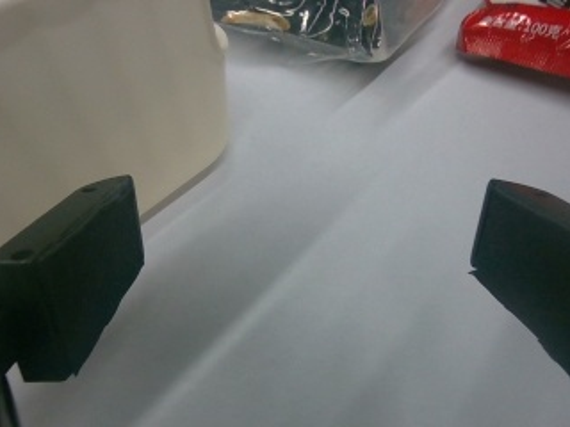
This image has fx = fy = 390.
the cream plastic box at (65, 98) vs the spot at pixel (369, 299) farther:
The spot at pixel (369, 299)
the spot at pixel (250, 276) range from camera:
140 mm
